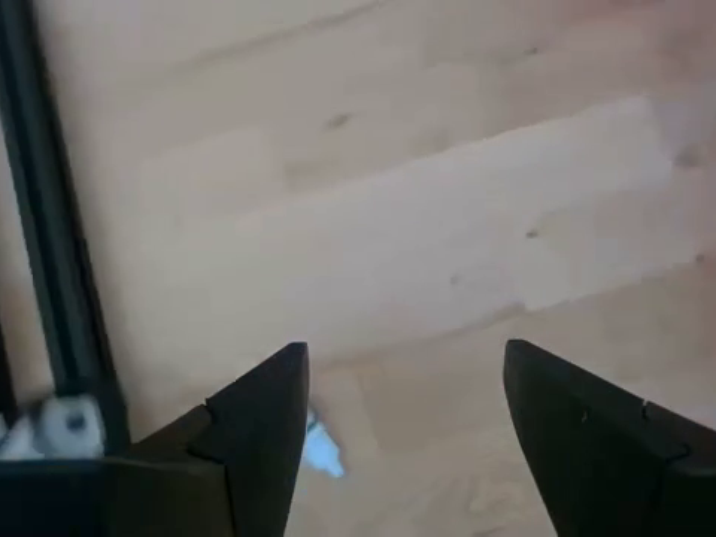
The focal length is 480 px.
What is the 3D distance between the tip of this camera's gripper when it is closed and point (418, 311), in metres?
0.134

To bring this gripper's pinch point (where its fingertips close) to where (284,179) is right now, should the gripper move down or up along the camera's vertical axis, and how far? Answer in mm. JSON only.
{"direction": "up", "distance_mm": 67}

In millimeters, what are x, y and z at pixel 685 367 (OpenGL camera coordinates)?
(159, -48, -232)

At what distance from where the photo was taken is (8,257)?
9.70 inches

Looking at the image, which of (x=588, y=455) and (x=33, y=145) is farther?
(x=33, y=145)

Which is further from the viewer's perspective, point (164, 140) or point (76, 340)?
point (164, 140)

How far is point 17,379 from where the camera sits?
23.1 centimetres

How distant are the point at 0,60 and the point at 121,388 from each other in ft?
0.594

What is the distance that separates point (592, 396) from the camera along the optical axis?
0.249ft

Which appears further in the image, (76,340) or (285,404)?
(76,340)

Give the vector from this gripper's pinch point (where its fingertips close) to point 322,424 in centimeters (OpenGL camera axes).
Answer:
(-2.8, -5.7, -12.8)

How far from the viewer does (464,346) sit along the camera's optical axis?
0.784ft

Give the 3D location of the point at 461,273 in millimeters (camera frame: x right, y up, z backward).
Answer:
(52, -3, -244)

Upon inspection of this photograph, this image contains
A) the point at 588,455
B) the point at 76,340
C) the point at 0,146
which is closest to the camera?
the point at 588,455

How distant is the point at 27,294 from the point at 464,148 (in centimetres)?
23.5

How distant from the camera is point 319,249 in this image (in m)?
0.248

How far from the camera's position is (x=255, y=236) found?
9.88 inches

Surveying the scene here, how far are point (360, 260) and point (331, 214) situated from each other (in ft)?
0.093

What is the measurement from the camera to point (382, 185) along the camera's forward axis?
0.251 meters

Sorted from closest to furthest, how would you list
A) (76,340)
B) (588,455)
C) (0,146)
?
(588,455) → (76,340) → (0,146)

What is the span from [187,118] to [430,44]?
13.7cm

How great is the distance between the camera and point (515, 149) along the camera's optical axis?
25.0 cm

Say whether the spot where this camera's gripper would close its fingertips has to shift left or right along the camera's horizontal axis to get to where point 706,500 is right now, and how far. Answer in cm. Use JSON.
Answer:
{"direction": "right", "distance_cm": 2.7}

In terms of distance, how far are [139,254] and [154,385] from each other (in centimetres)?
6.8

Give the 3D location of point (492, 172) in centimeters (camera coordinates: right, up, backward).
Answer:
(7.0, 5.0, -24.9)

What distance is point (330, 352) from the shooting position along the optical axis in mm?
242

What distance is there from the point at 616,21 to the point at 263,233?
0.717 ft
